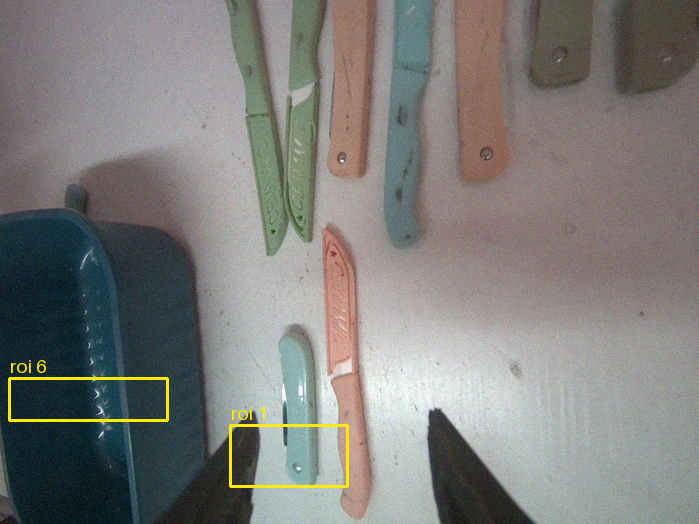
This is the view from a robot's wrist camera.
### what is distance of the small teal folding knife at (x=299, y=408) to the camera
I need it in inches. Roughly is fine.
About 8 inches.

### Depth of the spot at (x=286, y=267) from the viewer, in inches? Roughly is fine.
About 8 inches.

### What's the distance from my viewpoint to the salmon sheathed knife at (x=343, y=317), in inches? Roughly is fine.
About 7 inches.

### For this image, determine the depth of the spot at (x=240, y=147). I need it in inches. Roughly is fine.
About 8 inches.

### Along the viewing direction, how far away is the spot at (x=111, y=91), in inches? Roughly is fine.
About 10 inches.

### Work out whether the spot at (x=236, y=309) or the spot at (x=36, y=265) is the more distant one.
The spot at (x=36, y=265).

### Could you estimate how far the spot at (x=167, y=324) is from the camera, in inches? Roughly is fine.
About 8 inches.

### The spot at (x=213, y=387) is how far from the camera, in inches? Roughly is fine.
About 9 inches.

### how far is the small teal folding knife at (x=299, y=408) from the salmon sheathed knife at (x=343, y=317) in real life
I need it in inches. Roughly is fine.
About 3 inches.

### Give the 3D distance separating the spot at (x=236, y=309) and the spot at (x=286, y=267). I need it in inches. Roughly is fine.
About 2 inches.

